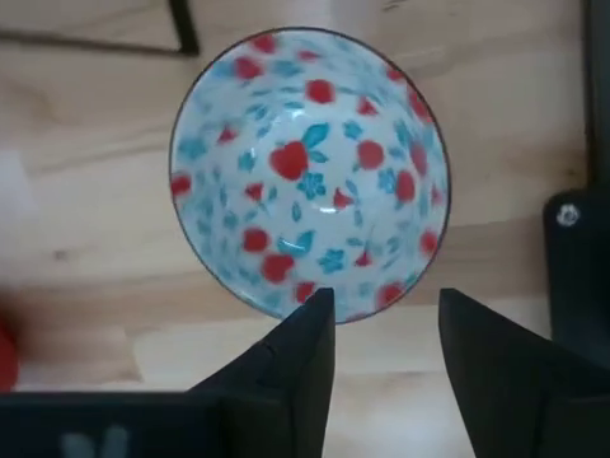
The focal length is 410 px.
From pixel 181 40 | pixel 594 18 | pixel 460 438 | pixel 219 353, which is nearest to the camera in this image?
pixel 594 18

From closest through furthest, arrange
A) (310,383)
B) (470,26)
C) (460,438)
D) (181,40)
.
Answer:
(310,383) → (470,26) → (181,40) → (460,438)

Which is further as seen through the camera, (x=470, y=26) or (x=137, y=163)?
(x=137, y=163)

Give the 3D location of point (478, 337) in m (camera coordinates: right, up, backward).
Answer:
(0.033, -0.021, -0.076)

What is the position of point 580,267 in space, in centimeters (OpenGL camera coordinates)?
(12.6, -1.8, -17.5)

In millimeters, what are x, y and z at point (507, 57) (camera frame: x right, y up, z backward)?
(92, 78, -179)

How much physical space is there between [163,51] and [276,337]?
0.204 m

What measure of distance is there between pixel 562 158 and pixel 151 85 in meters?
0.218

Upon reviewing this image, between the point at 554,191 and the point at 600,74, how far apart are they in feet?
0.180

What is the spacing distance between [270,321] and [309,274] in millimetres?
74

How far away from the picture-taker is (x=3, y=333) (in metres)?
0.315

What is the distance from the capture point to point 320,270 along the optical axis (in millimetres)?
203

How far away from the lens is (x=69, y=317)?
1.036 ft

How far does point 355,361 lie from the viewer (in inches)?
9.94

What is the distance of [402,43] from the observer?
0.627 feet

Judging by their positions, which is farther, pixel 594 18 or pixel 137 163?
pixel 137 163

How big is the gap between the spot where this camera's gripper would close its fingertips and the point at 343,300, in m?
0.083

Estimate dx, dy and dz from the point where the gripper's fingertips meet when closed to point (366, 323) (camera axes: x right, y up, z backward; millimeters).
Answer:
(15, -37, -135)

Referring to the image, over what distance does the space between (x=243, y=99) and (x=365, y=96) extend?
2.14 inches

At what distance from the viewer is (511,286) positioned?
20.8 cm

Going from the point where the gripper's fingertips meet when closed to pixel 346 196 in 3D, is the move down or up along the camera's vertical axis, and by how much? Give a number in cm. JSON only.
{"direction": "up", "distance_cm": 3.5}

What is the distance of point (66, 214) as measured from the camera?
286mm

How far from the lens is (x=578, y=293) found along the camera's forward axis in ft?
0.586

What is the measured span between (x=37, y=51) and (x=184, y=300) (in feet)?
0.557

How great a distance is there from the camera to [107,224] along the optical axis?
0.278 metres

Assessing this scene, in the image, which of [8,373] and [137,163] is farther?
[8,373]

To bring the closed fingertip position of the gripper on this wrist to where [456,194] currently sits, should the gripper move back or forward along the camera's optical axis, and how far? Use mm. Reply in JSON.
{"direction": "forward", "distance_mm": 96}
